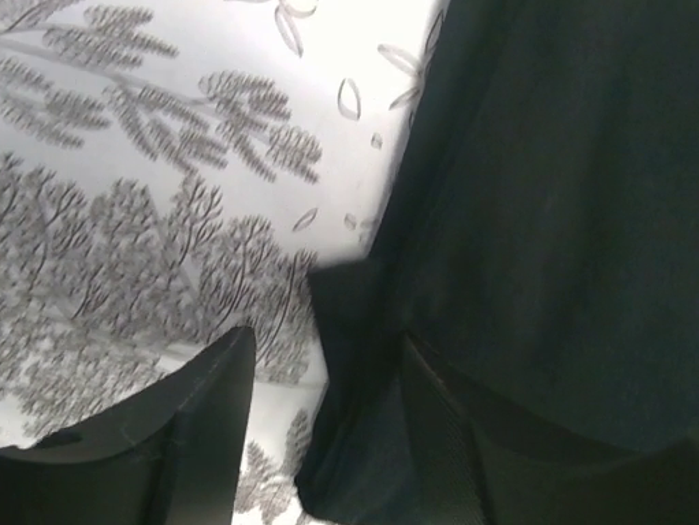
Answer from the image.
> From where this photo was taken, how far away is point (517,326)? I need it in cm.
15.3 centimeters
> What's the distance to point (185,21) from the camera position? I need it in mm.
109 millimeters
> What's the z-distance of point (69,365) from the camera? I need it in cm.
14.5 centimeters
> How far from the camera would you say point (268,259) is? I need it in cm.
14.0 centimeters
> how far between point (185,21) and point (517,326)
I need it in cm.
11.4 centimeters
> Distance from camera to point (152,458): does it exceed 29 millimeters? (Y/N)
Y
